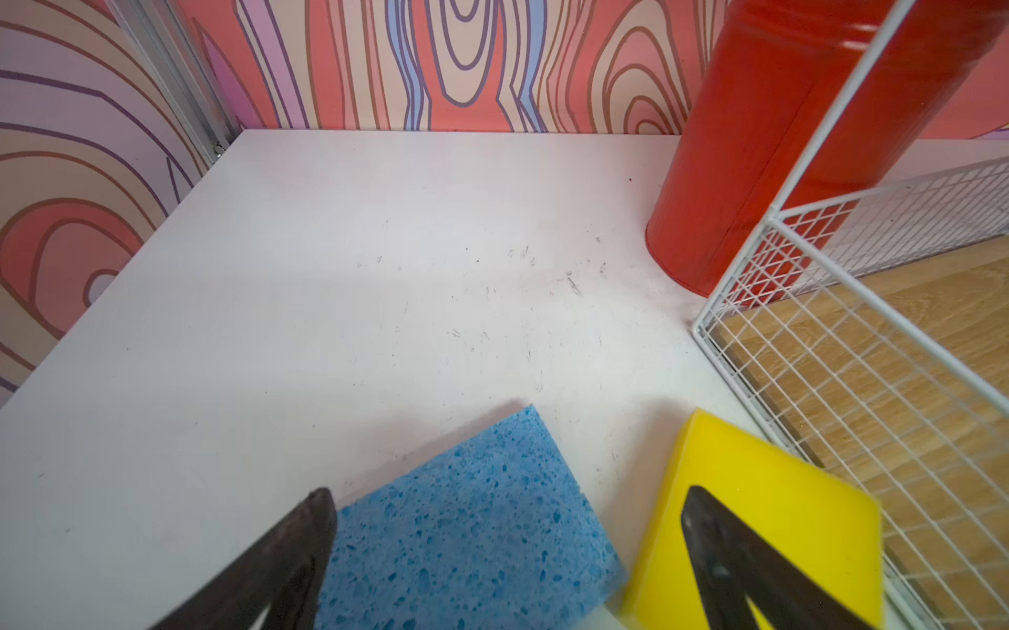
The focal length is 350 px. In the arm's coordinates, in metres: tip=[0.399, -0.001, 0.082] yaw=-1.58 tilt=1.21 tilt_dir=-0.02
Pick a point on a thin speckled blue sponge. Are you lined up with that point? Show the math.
Thin speckled blue sponge: at (478, 545)
Where the gripper would land if it went straight down: (499, 559)
Offset right in the picture ~ -0.009 m
Offset up in the picture ~ 0.004 m
Picture right, in the arm's axes = (cos(yaw), sin(yaw)) = (cos(-1.58), sin(-1.58)) = (-0.009, -1.000)
Picture up, in the arm's axes = (-sin(yaw), cos(yaw)) = (1.000, -0.009)
Move = offset right * picture right + offset up * picture up = -0.009 * (-0.009, -1.000) + 0.004 * (1.000, -0.009) = (0.004, 0.009) m
Target = tip + move = (0.399, -0.001) + (0.004, 0.009) = (0.403, 0.008) m
Length of the move = sqrt(0.004**2 + 0.009**2) = 0.010 m
Lined up (within 0.02 m)? 0.010 < 0.02, so yes
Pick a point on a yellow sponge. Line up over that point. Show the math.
Yellow sponge: at (807, 513)
Where the gripper would land if it went straight down: (499, 559)
Offset right in the picture ~ 0.121 m
Offset up in the picture ~ 0.011 m
Picture right, in the arm's axes = (cos(yaw), sin(yaw)) = (cos(-1.58), sin(-1.58)) = (-0.009, -1.000)
Picture up, in the arm's axes = (-sin(yaw), cos(yaw)) = (1.000, -0.009)
Move = offset right * picture right + offset up * picture up = 0.121 * (-0.009, -1.000) + 0.011 * (1.000, -0.009) = (0.010, -0.121) m
Target = tip + move = (0.399, -0.001) + (0.010, -0.121) = (0.409, -0.122) m
Length of the move = sqrt(0.010**2 + (-0.121)**2) = 0.121 m
Lined up already (within 0.02 m)? 0.121 >= 0.02, so no
